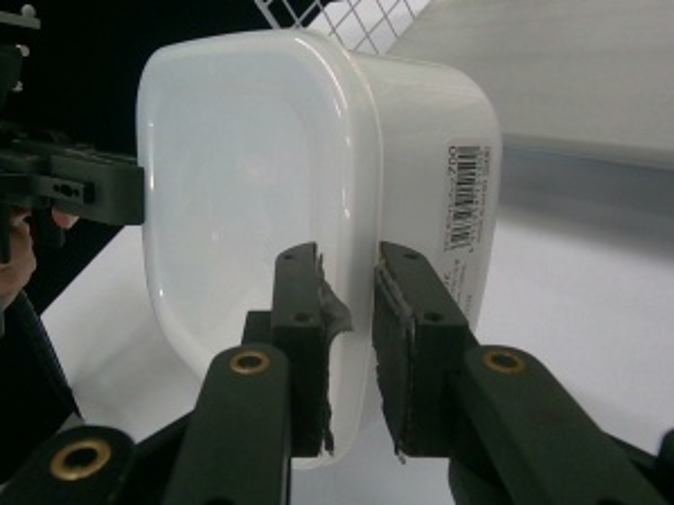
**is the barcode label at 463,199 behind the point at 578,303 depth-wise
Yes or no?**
No.

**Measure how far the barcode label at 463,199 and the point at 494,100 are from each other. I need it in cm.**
It comes to 19.2 centimetres.

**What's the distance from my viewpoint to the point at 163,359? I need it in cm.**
The camera is 34.7 centimetres from the point at 163,359.

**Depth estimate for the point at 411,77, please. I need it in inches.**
I'd say 5.4 inches.

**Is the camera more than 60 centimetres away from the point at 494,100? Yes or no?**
No.

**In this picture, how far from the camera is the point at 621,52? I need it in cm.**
About 27.9 centimetres from the camera.

